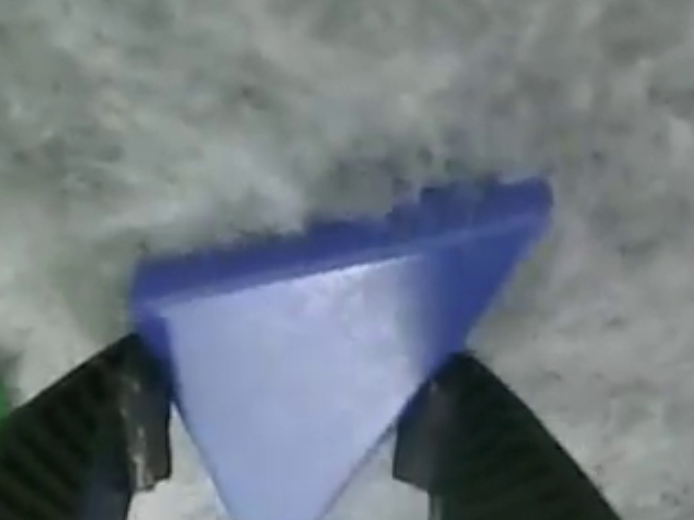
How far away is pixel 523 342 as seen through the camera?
0.404 feet

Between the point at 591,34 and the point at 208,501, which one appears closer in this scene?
the point at 591,34

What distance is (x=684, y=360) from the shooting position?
0.414 ft

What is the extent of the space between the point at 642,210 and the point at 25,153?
2.62 inches

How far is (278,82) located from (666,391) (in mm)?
64

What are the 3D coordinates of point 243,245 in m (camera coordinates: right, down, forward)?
(-0.011, -0.002, 0.110)

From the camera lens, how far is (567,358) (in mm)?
125

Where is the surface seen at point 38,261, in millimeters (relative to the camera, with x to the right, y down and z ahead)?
(-35, 0, 111)

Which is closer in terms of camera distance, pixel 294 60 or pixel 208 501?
pixel 294 60

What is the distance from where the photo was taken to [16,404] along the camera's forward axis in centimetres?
12.4

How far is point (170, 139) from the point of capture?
4.06 inches

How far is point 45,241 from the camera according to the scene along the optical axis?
0.11 metres

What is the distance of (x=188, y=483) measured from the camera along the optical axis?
5.29 inches

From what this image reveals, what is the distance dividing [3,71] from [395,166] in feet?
0.14

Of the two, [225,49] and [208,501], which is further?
[208,501]

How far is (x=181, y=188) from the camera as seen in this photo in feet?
0.35

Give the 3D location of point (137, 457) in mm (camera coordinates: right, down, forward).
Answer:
(-23, 22, 111)

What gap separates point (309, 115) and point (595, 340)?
46mm

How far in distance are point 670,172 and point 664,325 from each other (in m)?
0.02

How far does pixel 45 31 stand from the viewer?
9.5cm
